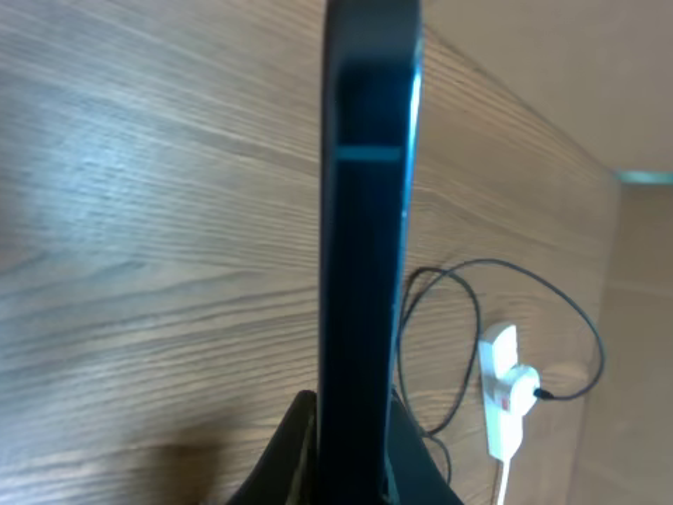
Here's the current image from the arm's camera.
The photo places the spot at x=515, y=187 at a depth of 61.8cm.
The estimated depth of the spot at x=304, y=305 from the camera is 38.6cm.
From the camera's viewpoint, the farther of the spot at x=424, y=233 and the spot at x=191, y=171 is the spot at x=424, y=233.
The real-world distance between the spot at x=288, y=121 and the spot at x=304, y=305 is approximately 15.0cm.
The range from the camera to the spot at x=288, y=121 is 35.1cm.
